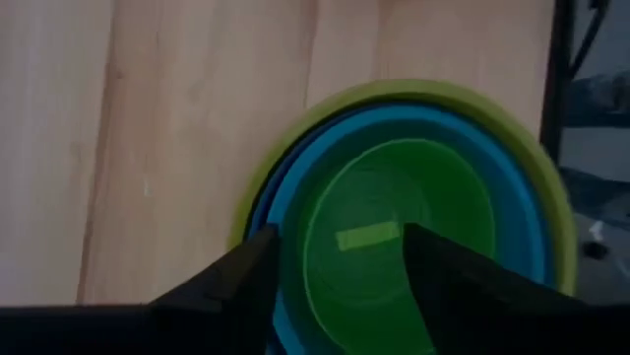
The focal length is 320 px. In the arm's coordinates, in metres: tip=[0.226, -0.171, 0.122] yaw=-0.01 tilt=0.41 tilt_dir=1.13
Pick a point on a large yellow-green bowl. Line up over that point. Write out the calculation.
Large yellow-green bowl: at (443, 94)
Going straight down, the gripper lands at: (300, 211)
Gap right in the picture ≈ 0.064 m
Gap up in the picture ≈ 0.066 m
Picture right, in the arm's axes = (cos(yaw), sin(yaw)) = (cos(-0.01), sin(-0.01)) = (1.000, -0.010)
Picture up, in the arm's axes = (-sin(yaw), cos(yaw)) = (0.010, 1.000)
Move = gap right × picture right + gap up × picture up = 0.064 × (1.000, -0.010) + 0.066 × (0.010, 1.000) = (0.065, 0.065) m
New position = tip + move = (0.226, -0.171) + (0.065, 0.065) = (0.291, -0.106) m
Length of the move = √(0.065² + 0.065²) = 0.092 m
Lined up already (within 0.02 m)? 0.092 ≥ 0.02, so no
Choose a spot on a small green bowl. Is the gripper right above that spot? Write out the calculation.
Small green bowl: at (394, 197)
Going straight down, the gripper lands at: (300, 211)
Gap right in the picture ≈ 0.056 m
Gap up in the picture ≈ 0.011 m
Picture right, in the arm's axes = (cos(yaw), sin(yaw)) = (cos(-0.01), sin(-0.01)) = (1.000, -0.010)
Picture up, in the arm's axes = (-sin(yaw), cos(yaw)) = (0.010, 1.000)
Move = gap right × picture right + gap up × picture up = 0.056 × (1.000, -0.010) + 0.011 × (0.010, 1.000) = (0.056, 0.010) m
New position = tip + move = (0.226, -0.171) + (0.056, 0.010) = (0.282, -0.161) m
Length of the move = √(0.056² + 0.010²) = 0.057 m
Lined up (within 0.02 m)? 0.057 ≥ 0.02, so no
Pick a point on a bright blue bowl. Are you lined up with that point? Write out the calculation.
Bright blue bowl: at (517, 207)
Going straight down, the gripper lands at: (300, 211)
Gap right in the picture ≈ 0.109 m
Gap up in the picture ≈ 0.005 m
Picture right, in the arm's axes = (cos(yaw), sin(yaw)) = (cos(-0.01), sin(-0.01)) = (1.000, -0.010)
Picture up, in the arm's axes = (-sin(yaw), cos(yaw)) = (0.010, 1.000)
Move = gap right × picture right + gap up × picture up = 0.109 × (1.000, -0.010) + 0.005 × (0.010, 1.000) = (0.109, 0.004) m
New position = tip + move = (0.226, -0.171) + (0.109, 0.004) = (0.335, -0.167) m
Length of the move = √(0.109² + 0.004²) = 0.109 m
Lined up (within 0.02 m)? 0.109 ≥ 0.02, so no
